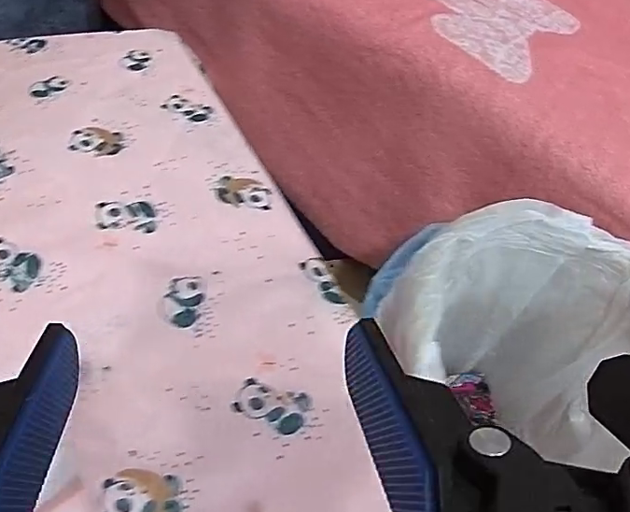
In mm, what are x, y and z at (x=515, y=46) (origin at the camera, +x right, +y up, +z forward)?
(206, 198, 520)

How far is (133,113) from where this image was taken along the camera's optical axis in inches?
14.89

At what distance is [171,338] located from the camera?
279 millimetres

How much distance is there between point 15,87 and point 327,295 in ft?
0.87

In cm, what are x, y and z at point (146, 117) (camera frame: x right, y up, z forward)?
(-11.6, 9.6, 37.8)

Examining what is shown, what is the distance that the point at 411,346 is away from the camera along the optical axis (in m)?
0.29

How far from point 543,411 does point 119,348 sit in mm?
383

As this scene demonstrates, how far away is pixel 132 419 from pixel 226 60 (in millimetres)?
456

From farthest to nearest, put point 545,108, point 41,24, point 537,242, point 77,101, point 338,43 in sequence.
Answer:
point 41,24
point 338,43
point 545,108
point 537,242
point 77,101

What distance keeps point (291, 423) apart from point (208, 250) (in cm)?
11.0

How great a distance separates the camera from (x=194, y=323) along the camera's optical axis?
29.0cm

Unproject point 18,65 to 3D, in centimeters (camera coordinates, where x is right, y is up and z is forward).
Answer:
(-22.4, 14.3, 37.8)

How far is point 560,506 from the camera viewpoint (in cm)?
7.9

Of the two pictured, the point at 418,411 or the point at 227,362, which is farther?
the point at 227,362

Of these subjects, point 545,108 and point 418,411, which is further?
point 545,108

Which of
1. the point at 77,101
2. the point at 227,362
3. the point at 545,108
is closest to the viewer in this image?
the point at 227,362

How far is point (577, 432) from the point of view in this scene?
0.44m

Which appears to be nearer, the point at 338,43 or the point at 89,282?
the point at 89,282

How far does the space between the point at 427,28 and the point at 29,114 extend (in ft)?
1.13

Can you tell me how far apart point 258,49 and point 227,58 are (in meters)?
0.05

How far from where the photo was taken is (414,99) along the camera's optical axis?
0.49m

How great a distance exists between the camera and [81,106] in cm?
36.6

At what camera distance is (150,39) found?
1.471 ft
